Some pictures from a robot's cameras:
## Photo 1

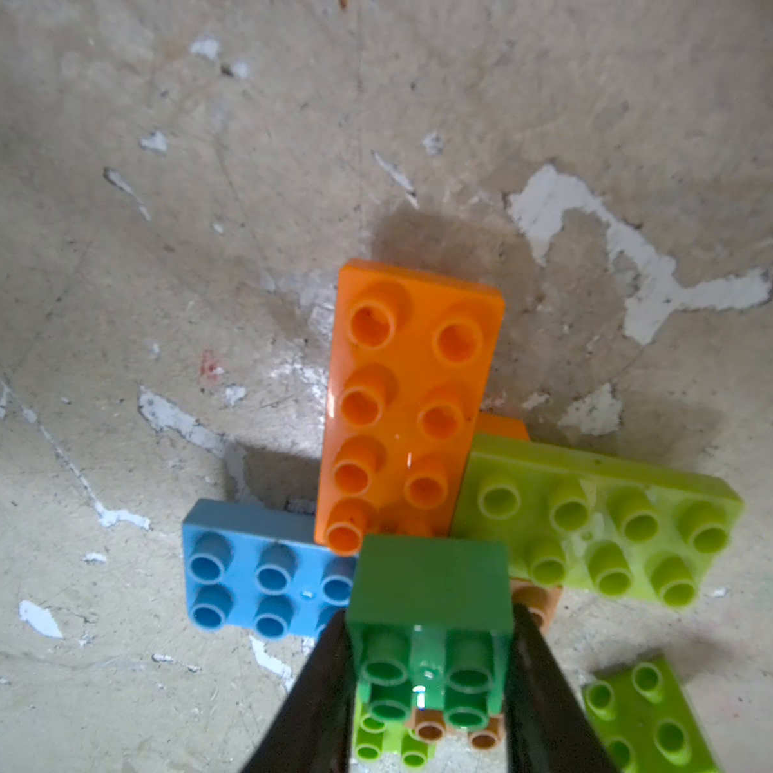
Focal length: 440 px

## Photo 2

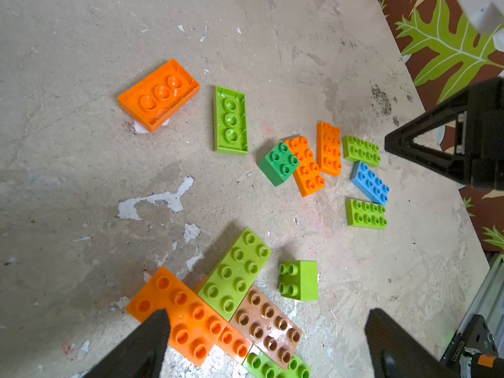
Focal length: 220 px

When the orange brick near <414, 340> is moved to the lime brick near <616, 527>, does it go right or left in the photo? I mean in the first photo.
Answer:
right
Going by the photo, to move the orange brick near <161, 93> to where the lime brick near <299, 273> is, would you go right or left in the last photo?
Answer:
right
